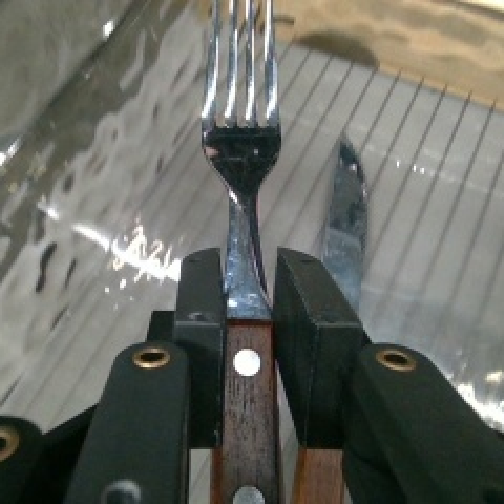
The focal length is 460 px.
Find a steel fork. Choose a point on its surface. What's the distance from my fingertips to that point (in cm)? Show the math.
Where the fingertips would meet: pixel (236, 287), depth ≈ 11.2 cm
Steel fork: pixel (240, 141), depth ≈ 11.7 cm
Forward = object depth - fingertip depth = 11.7 - 11.2 = 0.5 cm
Right of the fingertips ≈ 0.1 cm
Down from the fingertips ≈ -3.7 cm
Straight-line distance = √(forward² + right² + down²) = √(0.5² + 0.1² + (-3.7)²) = 3.7 cm
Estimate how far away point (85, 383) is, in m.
0.158
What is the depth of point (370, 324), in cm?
15.8
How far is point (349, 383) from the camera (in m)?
0.070
